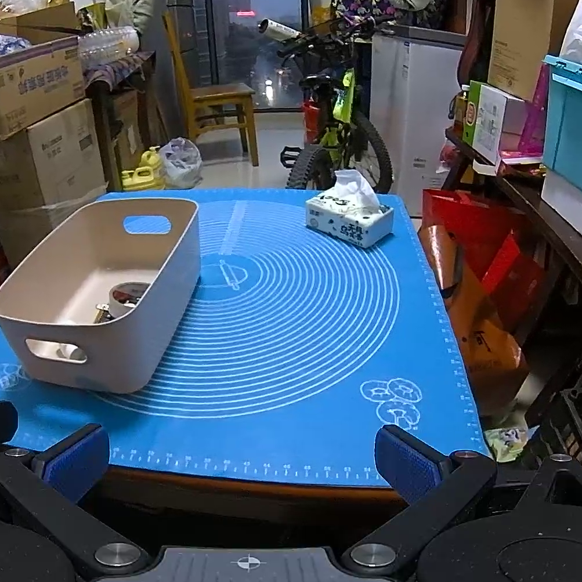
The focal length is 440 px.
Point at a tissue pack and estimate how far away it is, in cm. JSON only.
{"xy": [345, 219], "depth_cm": 71.2}
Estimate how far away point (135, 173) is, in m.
1.769
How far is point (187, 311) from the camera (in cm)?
61.3
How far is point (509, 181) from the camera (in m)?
0.954
